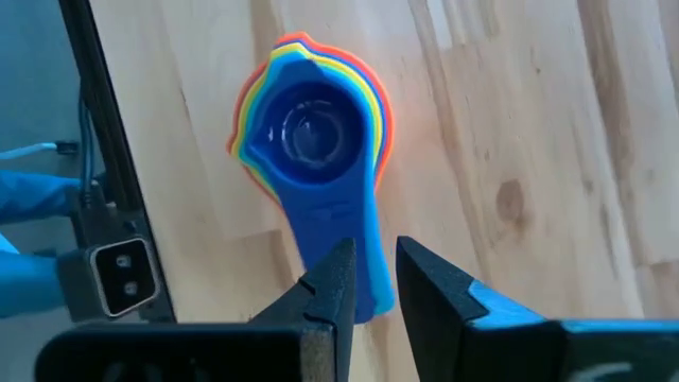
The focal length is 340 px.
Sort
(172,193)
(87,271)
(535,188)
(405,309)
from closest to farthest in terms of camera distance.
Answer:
(405,309)
(87,271)
(535,188)
(172,193)

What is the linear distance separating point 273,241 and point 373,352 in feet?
0.347

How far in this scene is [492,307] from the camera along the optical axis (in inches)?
2.49

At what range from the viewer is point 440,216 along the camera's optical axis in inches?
9.06

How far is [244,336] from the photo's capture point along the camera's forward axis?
3.4cm

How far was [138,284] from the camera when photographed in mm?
226

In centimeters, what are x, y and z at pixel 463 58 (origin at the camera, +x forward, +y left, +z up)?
(22.2, -7.6, 8.6)

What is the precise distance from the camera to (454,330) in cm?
6.3

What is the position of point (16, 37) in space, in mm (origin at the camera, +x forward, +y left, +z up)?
(1130, 1093, 510)

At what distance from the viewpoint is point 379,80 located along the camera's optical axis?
0.228 meters

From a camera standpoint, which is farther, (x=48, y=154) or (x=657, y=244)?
(x=48, y=154)

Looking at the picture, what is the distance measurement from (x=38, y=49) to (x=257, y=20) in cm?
135.4

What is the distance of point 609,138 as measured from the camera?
0.709 ft

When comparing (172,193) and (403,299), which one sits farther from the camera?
(172,193)

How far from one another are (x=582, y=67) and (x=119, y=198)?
329 millimetres

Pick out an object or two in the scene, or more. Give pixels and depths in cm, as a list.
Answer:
- measuring cups (313, 134): 17.5 cm

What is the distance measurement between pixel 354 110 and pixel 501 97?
0.114m

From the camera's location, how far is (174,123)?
0.245m
